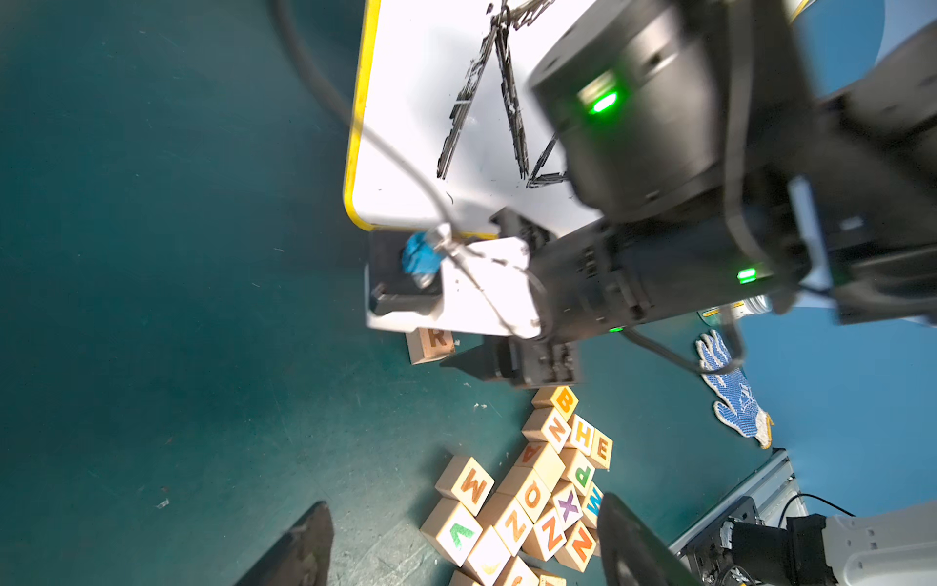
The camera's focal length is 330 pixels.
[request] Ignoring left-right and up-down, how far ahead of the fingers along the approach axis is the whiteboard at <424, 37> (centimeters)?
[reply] about 15.5 cm
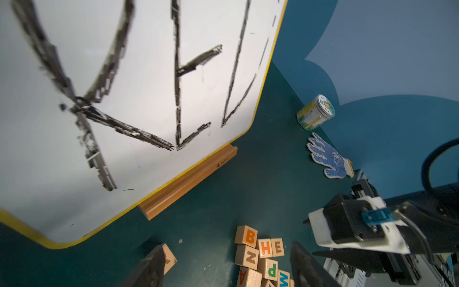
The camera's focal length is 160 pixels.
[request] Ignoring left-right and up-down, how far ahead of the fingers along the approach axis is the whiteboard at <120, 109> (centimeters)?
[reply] about 6.8 cm
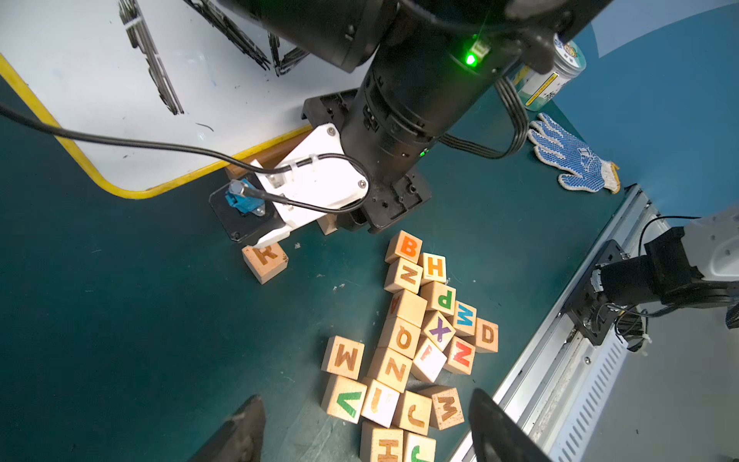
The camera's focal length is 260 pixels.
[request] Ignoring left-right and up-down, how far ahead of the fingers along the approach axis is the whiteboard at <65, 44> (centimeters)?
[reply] about 10.3 cm
